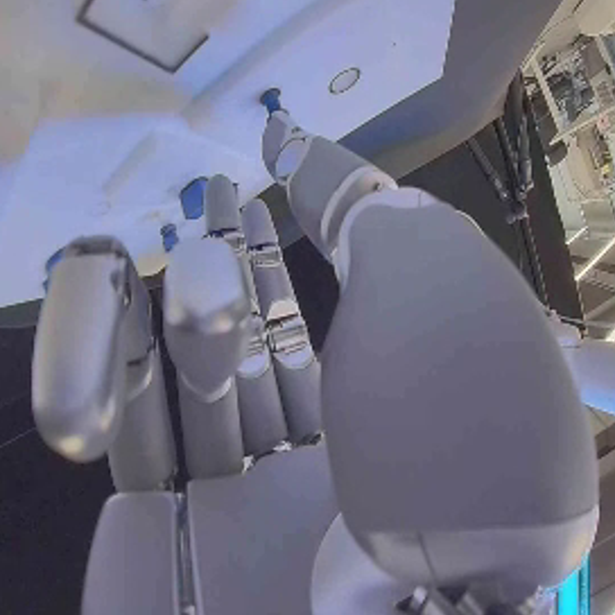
Input: What distance separates the point at (283,46) from the camera? Answer in m. Leave out the unit.
Output: 0.121
Input: What's the distance between the point at (118,120) and the point at (376,71)? Answer in m. Leave out the unit.
Output: 0.161
Input: Now determine: the point at (136,188) or the point at (118,120), which is farther from the camera?
Output: point at (136,188)
Input: Which of the point at (464,200) or the point at (376,71) is the shorter distance from the camera?
Output: point at (376,71)
Input: At what distance from the camera does the point at (102,75) appear? Answer in m. Leave out the unit.
Output: 0.090
Input: What distance is the point at (184,179) from the camera at? Answer in m. Leave out the unit.
Output: 0.194
Input: How far off is the point at (102,75) from the point at (184,179)? Answer in m. Leave out the unit.
Output: 0.104
